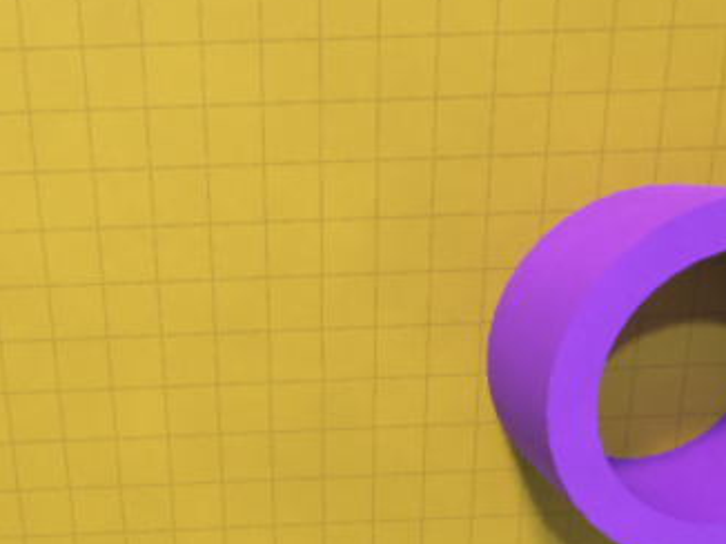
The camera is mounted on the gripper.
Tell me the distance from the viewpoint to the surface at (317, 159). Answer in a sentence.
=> The surface at (317, 159) has a depth from the camera of 233 millimetres.
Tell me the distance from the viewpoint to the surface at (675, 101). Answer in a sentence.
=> The surface at (675, 101) has a depth from the camera of 250 millimetres.
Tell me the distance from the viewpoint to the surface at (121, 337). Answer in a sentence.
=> The surface at (121, 337) has a depth from the camera of 230 millimetres.
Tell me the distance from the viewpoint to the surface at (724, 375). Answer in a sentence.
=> The surface at (724, 375) has a depth from the camera of 266 millimetres.
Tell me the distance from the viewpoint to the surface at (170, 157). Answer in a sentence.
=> The surface at (170, 157) has a depth from the camera of 225 millimetres.
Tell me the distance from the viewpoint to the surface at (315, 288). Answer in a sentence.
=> The surface at (315, 288) has a depth from the camera of 238 millimetres.
